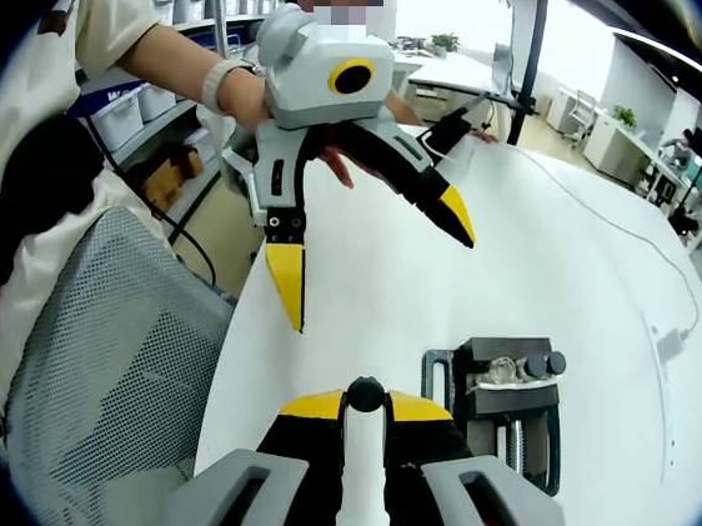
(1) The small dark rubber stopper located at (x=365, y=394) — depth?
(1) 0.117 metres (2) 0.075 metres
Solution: (1) 0.117 metres
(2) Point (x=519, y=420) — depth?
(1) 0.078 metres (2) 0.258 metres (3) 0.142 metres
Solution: (3) 0.142 metres
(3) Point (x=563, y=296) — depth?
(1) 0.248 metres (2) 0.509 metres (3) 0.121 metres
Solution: (1) 0.248 metres
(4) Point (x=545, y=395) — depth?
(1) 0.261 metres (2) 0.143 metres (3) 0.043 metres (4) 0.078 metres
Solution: (2) 0.143 metres
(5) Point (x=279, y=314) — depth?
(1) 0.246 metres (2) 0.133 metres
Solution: (1) 0.246 metres
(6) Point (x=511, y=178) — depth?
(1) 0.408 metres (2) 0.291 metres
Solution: (1) 0.408 metres
